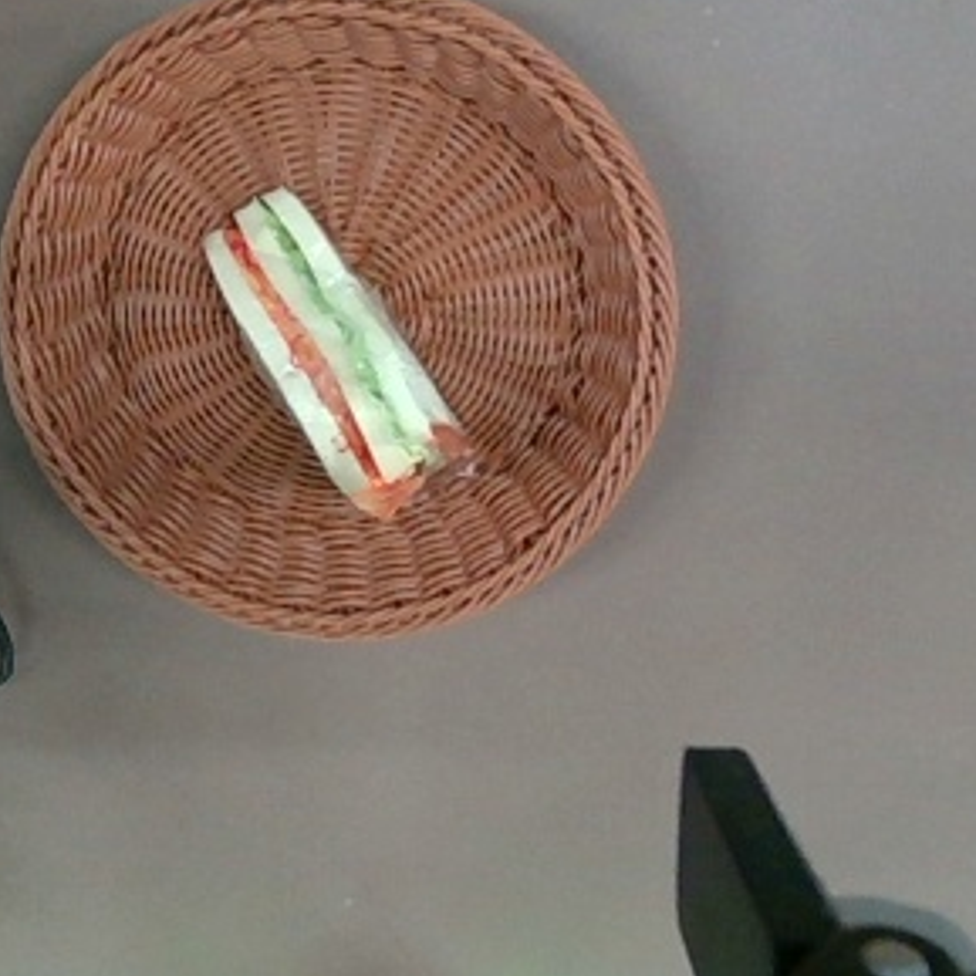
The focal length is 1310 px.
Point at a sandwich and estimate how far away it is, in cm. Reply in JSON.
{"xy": [346, 376], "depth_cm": 52.3}
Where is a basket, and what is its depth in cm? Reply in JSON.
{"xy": [481, 190], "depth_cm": 58.4}
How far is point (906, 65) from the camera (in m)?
0.579
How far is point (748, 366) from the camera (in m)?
0.617
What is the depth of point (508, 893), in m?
0.695
